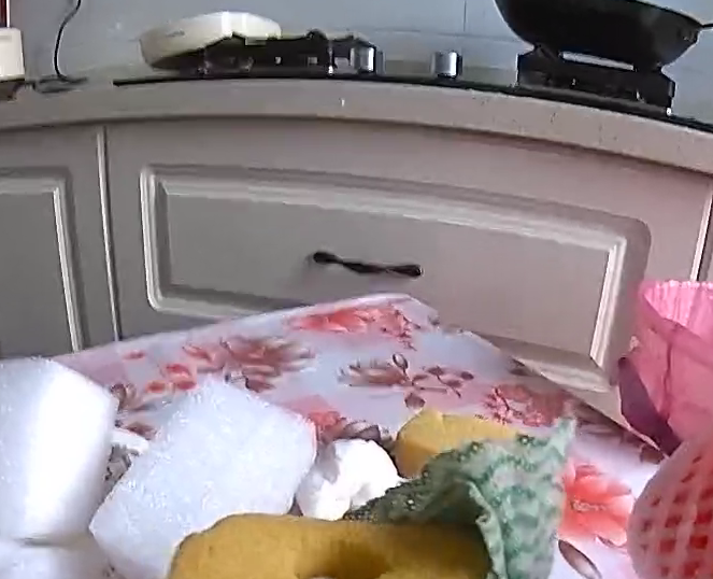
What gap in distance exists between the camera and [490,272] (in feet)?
2.37

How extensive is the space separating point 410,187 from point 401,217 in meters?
0.04

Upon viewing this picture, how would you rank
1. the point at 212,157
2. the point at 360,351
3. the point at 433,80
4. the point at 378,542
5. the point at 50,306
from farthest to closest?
the point at 50,306
the point at 212,157
the point at 433,80
the point at 360,351
the point at 378,542

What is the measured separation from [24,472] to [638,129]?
59.2 cm

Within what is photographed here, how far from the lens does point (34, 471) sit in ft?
0.75

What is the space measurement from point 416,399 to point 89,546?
0.839 feet

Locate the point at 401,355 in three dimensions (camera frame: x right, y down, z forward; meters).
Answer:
(0.035, 0.051, 0.513)

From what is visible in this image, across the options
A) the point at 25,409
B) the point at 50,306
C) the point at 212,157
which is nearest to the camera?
the point at 25,409

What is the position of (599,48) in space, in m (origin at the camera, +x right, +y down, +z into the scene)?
(0.318, -0.334, 0.807)

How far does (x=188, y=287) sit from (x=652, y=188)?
0.58 meters

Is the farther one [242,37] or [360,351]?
[242,37]

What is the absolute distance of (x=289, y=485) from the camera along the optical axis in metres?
0.24

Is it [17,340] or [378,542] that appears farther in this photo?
[17,340]

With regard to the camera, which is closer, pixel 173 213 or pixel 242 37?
pixel 173 213

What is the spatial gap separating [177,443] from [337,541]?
0.434 ft

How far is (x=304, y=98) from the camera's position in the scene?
701mm

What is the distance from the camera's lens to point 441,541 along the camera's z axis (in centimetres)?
11.8

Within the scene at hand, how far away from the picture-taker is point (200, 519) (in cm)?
21.7

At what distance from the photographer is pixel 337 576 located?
119mm

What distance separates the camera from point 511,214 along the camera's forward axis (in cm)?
69.9

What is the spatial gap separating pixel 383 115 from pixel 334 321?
0.791ft

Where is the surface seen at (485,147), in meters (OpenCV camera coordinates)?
(0.133, -0.151, 0.675)

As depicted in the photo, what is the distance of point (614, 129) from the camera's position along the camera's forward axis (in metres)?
0.60
